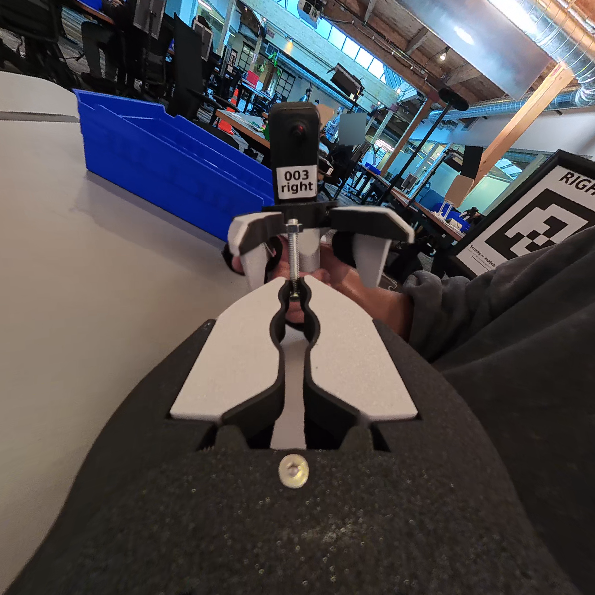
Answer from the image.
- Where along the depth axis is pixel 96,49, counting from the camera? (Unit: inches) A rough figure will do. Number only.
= 105
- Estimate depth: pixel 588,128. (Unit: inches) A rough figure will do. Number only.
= 135
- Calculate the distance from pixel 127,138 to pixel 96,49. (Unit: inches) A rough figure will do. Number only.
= 152
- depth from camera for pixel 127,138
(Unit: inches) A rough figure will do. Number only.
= 14
